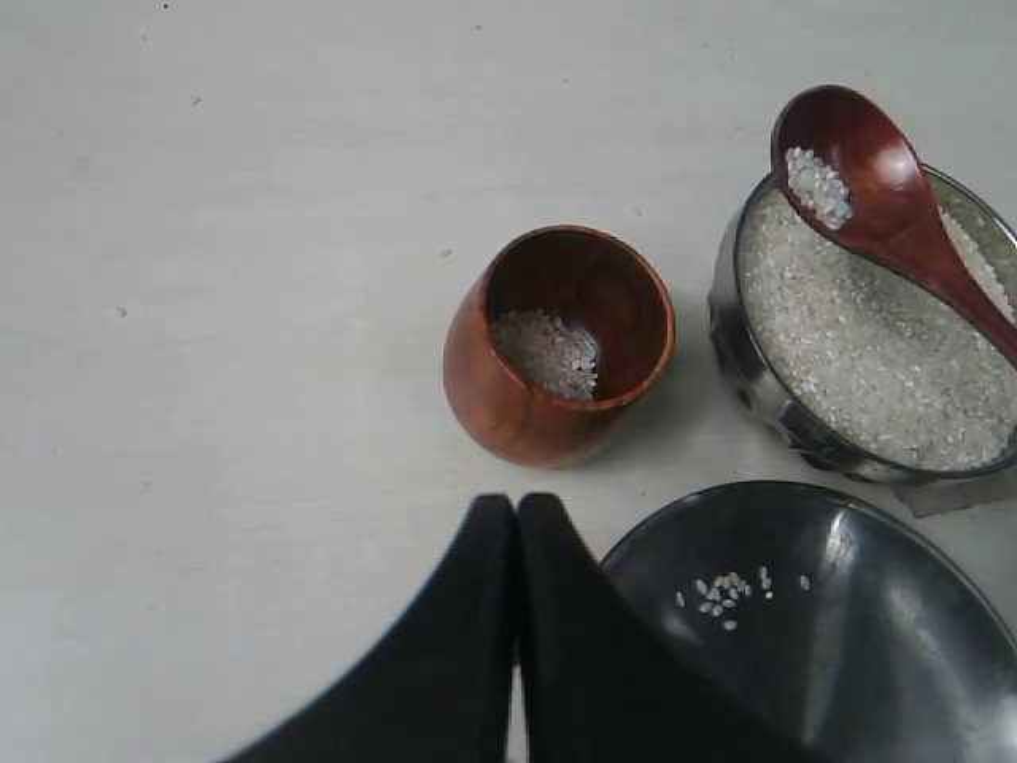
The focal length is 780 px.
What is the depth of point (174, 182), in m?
0.32
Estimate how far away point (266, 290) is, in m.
0.31
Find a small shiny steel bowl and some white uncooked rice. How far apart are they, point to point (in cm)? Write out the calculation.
Small shiny steel bowl: at (747, 369), depth ≈ 28.4 cm
White uncooked rice: at (895, 372), depth ≈ 29.0 cm
Offset across the image ≈ 5.6 cm
Depth offset = 29.0 - 28.4 = 0.6 cm
Distance = √(offset across the image² + depth offset²) = √(5.6² + 0.6²) = 5.6 cm
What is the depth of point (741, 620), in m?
0.30
